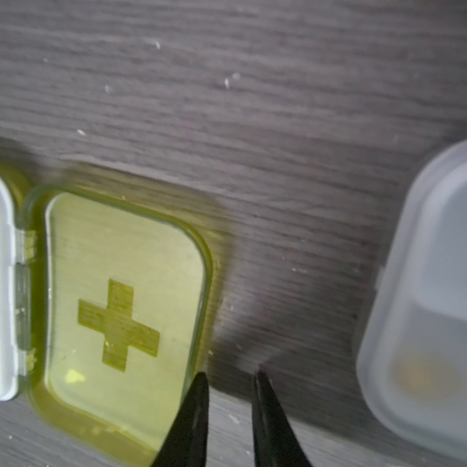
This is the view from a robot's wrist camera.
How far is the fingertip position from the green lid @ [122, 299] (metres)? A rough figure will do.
0.05 m
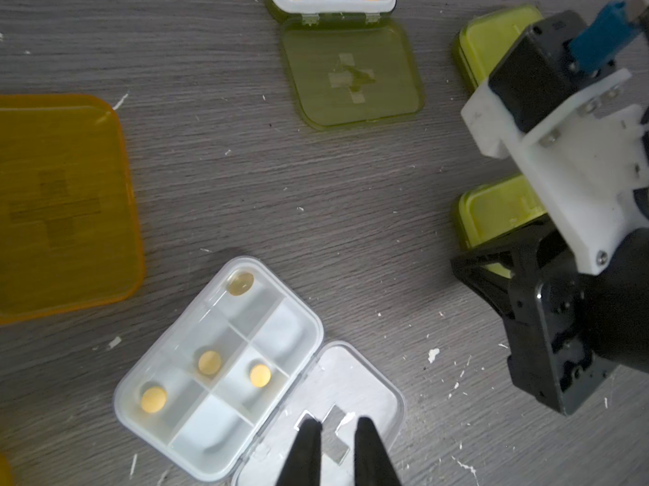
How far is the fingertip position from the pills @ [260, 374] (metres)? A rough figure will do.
0.09 m
